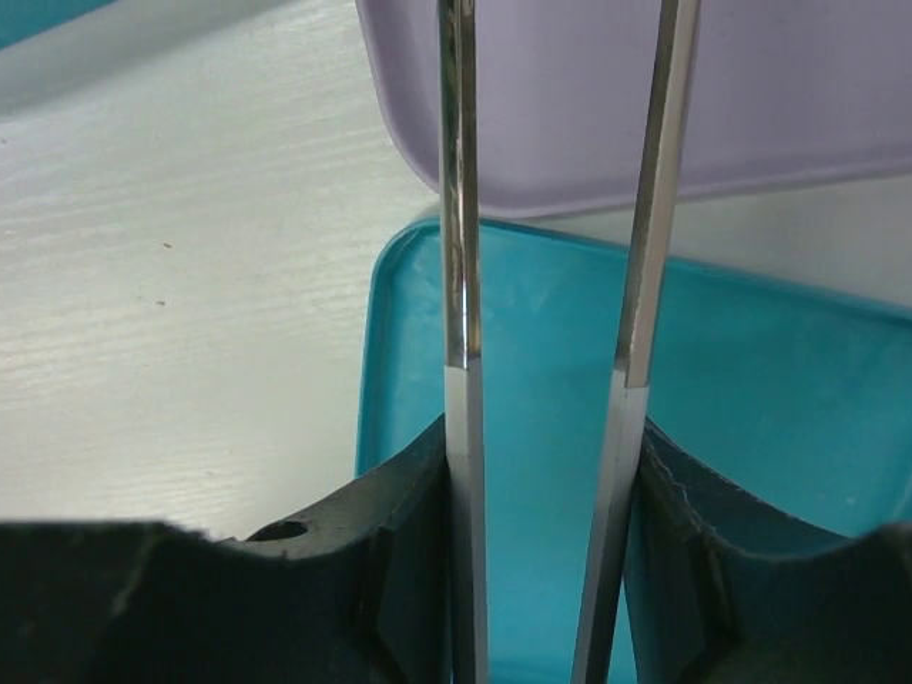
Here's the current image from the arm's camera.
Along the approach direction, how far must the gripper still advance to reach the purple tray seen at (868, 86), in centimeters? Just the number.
7.1
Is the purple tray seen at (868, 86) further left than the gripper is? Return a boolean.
false
